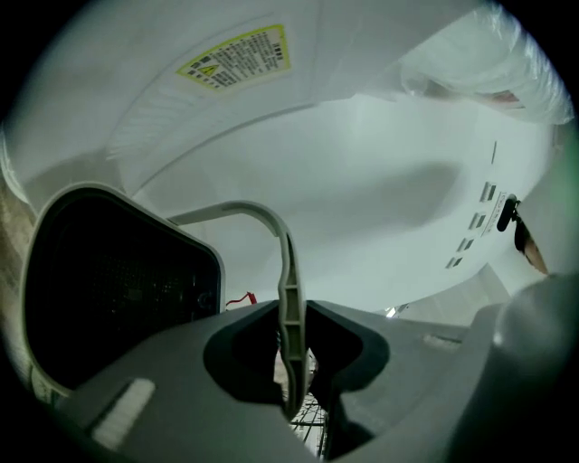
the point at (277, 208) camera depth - 0.33 meters
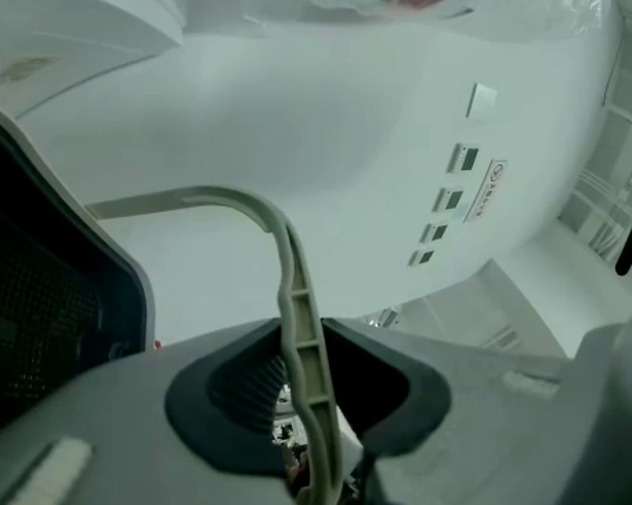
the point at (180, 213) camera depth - 0.35 meters
